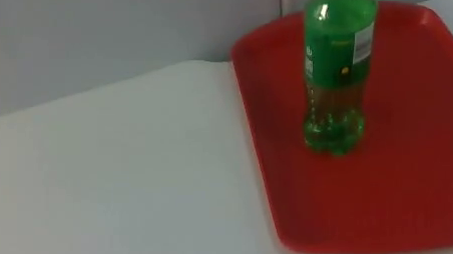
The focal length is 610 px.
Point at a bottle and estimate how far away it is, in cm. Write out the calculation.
Location: (341, 9)
Opposite edges: (305, 30), (372, 37)
Span in pixels = √((372 − 305)² + (37 − 30)²) = 67 px
Actual span ≈ 5.7 cm
Distance = focal length × actual span / span in pixels = 610 × 5.7 / 67 = 51.9 cm
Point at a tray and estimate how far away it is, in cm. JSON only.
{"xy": [416, 187], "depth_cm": 58.9}
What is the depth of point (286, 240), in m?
0.556
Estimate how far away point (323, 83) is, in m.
0.565
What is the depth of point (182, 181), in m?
0.644
